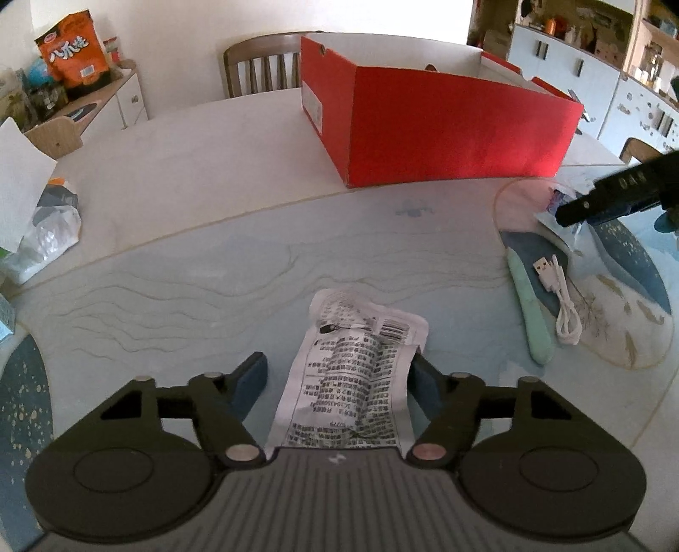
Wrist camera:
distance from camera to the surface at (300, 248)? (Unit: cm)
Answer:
The camera is 21.9 centimetres from the surface at (300, 248).
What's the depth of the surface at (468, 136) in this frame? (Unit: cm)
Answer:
24.4 centimetres or so.
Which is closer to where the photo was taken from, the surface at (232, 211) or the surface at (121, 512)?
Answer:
That's the surface at (121, 512).
